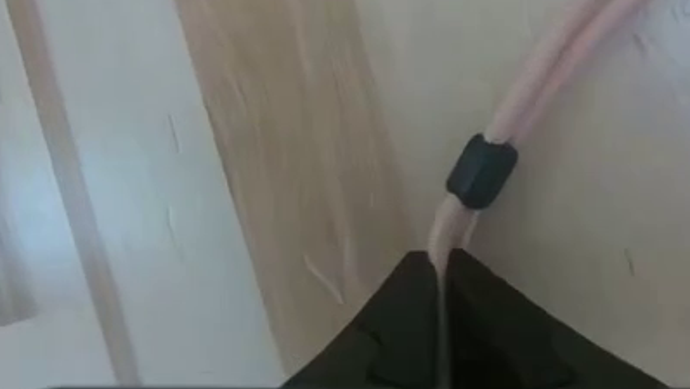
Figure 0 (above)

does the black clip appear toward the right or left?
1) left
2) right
2
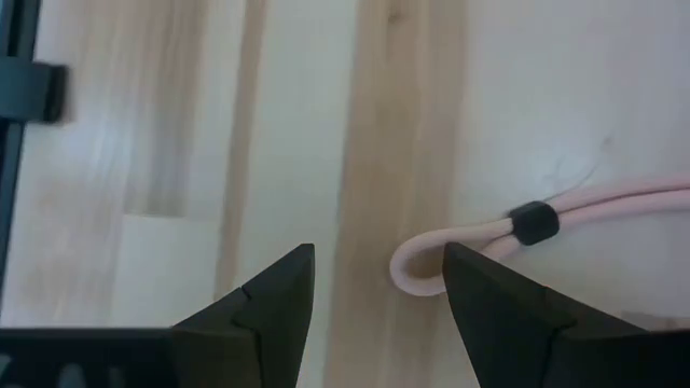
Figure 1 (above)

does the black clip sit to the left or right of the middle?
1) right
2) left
2
